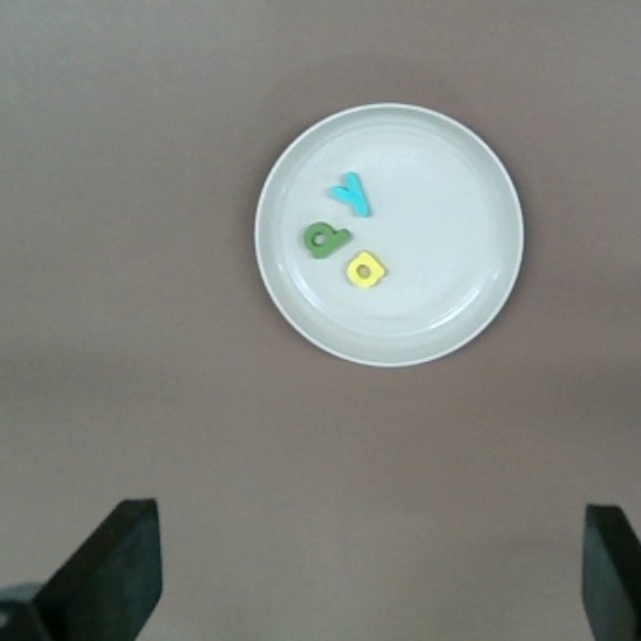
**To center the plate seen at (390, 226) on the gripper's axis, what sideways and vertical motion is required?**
0.5 inches to the left and 1.5 inches up.

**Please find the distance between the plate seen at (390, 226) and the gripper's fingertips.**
15.7 inches.

